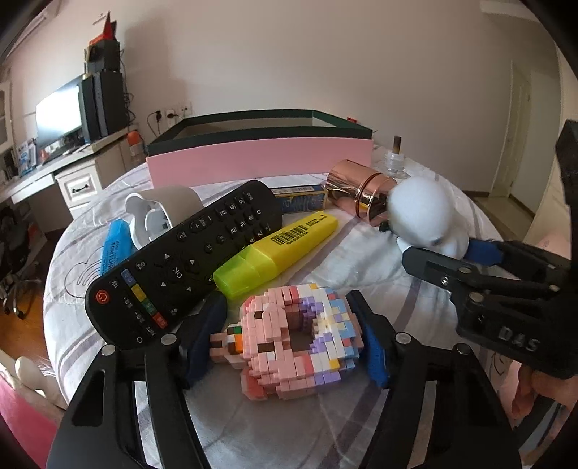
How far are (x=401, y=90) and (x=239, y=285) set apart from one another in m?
1.80

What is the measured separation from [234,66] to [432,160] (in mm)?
1783

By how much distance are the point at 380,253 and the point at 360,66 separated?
5.041 feet

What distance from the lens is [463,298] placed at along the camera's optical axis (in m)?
0.07

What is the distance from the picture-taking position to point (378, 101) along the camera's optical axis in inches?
49.15

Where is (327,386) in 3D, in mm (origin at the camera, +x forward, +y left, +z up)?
(70, -17, -57)

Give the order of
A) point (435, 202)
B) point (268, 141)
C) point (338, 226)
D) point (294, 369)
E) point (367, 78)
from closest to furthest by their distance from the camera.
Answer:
point (294, 369)
point (435, 202)
point (338, 226)
point (268, 141)
point (367, 78)

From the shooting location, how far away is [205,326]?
8.4 centimetres

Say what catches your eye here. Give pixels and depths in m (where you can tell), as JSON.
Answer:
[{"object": "brick donut", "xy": [294, 341]}, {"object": "pink box", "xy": [260, 162], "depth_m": 0.244}, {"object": "bedsheet", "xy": [379, 259], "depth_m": 0.142}, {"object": "highlighter", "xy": [278, 252], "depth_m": 0.128}, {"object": "remote", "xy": [188, 259], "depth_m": 0.111}]

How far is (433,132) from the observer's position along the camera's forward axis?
4.738 feet

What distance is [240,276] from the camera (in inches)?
4.52

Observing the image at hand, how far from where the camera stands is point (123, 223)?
15.3cm

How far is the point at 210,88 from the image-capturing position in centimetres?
103.2

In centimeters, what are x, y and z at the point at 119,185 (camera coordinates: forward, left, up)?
(25.0, 23.4, 7.4)

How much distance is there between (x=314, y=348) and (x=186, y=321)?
0.06m

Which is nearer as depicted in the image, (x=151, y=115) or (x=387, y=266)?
(x=387, y=266)

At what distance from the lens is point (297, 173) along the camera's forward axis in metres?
0.26

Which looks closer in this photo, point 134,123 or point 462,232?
point 462,232
